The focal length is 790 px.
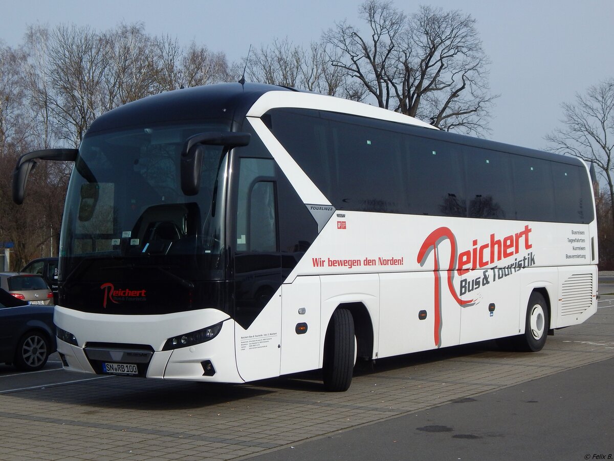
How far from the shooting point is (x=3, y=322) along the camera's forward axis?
12.8 meters

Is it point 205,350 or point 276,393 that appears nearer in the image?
point 205,350

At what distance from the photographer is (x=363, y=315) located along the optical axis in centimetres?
1098

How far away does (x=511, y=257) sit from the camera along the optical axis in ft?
47.0

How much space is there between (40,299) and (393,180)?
42.2 feet

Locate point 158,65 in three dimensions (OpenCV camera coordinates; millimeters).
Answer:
(-7986, -8869, 42719)

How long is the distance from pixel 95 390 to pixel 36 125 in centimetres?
3873

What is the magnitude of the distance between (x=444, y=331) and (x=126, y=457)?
6.65 meters

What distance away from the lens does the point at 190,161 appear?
8.07m

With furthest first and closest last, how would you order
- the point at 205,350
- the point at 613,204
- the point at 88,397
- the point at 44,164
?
the point at 613,204 > the point at 44,164 > the point at 88,397 > the point at 205,350

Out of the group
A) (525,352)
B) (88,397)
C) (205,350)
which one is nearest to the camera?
(205,350)

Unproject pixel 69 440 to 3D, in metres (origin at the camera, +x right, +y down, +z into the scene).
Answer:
(-2.33, 2.06, 7.78)

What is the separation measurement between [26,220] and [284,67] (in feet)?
56.3

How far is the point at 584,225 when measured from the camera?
55.3 feet

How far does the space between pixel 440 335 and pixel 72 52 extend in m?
35.6

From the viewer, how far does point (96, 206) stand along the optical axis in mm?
9523

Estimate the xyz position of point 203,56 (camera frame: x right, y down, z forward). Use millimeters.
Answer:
(-5709, -9619, 43875)

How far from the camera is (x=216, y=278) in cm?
869

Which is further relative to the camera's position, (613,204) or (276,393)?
(613,204)

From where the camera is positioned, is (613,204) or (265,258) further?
(613,204)

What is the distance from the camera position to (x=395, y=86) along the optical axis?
5081cm

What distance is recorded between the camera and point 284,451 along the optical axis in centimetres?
717

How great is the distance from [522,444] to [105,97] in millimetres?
37884
